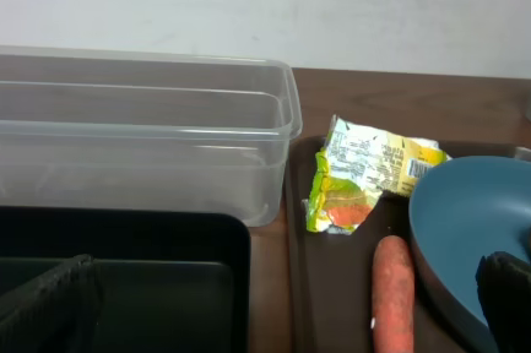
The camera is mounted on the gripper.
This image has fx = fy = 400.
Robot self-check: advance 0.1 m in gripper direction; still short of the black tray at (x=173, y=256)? yes
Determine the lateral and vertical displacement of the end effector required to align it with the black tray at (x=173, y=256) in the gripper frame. left: 0.086 m / down: 0.134 m
